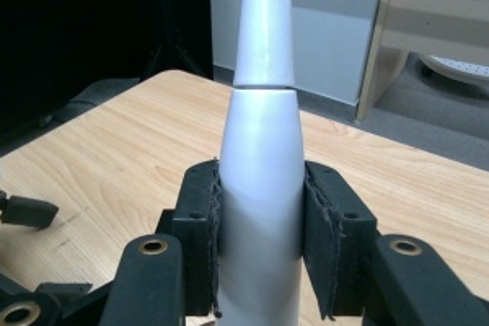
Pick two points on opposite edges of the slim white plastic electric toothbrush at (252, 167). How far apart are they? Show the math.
Physical size ≈ 2.2 cm
Edge pixels: (219, 167), (303, 169)
Size in the image = √((303 − 219)² + (169 − 167)²) = 84 px
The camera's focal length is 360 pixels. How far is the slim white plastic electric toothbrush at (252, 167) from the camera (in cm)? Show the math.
Distance from the camera = focal length × physical size ÷ size in the image = 360 × 2.2 ÷ 84 = 9.4 cm
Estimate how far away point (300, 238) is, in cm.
9.6
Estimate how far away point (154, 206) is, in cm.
33.3
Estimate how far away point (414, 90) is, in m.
1.580
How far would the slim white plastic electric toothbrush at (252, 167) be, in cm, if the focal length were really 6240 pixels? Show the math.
Distance from the camera = focal length × physical size ÷ size in the image = 6240 × 2.2 ÷ 84 = 163.4 cm
